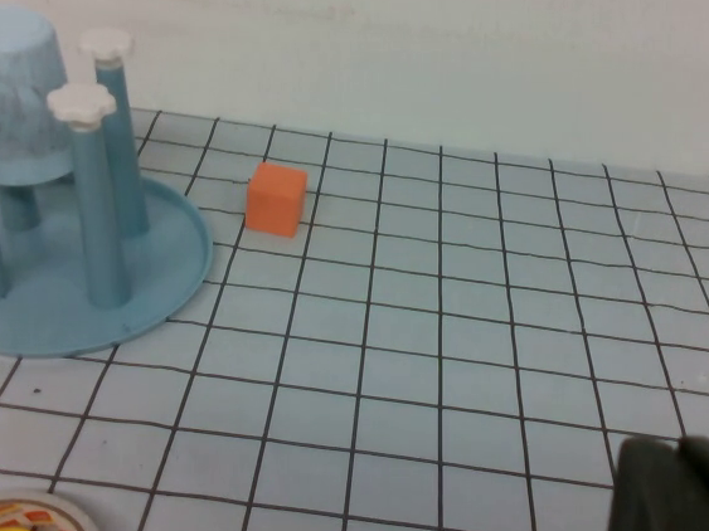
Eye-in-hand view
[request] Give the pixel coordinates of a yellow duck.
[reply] I can't answer that: there isn't a yellow duck in the photo.
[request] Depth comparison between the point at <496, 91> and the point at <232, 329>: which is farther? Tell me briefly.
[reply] It's the point at <496, 91>.
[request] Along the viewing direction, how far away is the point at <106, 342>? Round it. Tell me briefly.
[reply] 16 inches, roughly.
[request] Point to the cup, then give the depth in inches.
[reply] <17, 95>, 15 inches
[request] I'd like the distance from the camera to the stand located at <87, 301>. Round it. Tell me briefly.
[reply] Looks like 17 inches.
